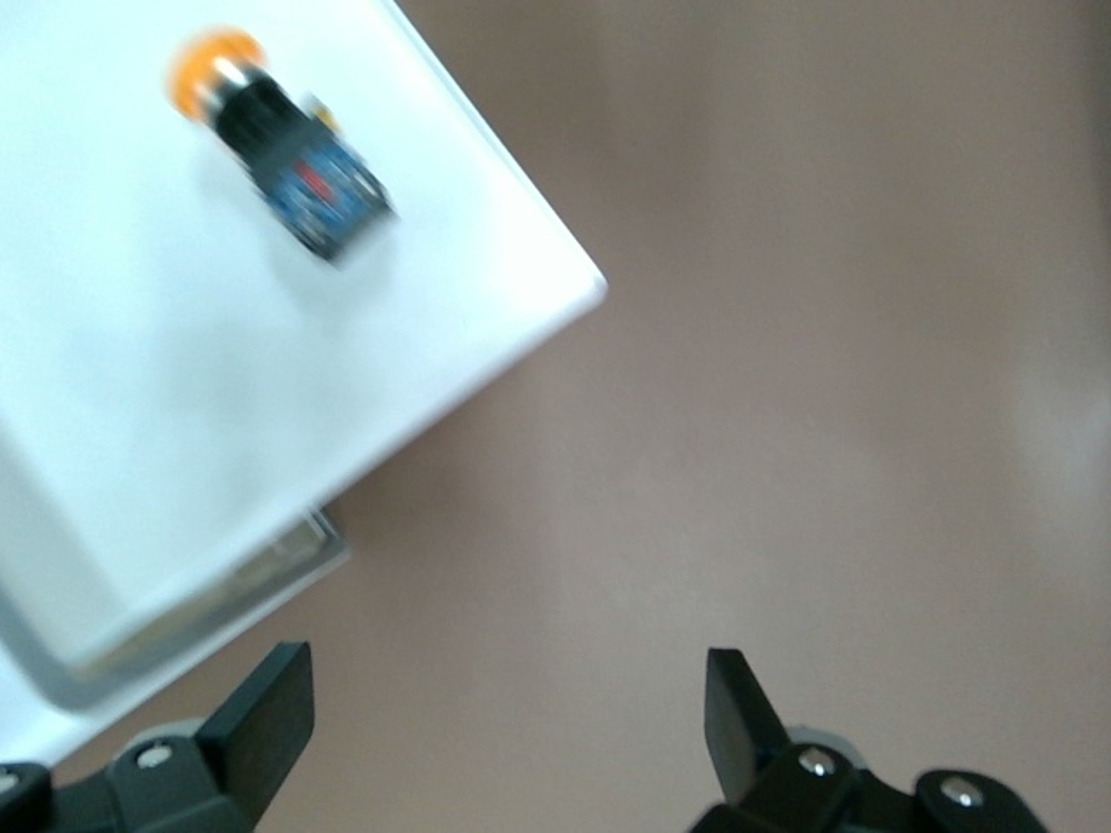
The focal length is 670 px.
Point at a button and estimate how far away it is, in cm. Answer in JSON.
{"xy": [280, 146], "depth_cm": 23.2}
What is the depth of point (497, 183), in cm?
26.4
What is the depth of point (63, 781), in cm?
46.4
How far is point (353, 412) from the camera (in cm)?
25.8
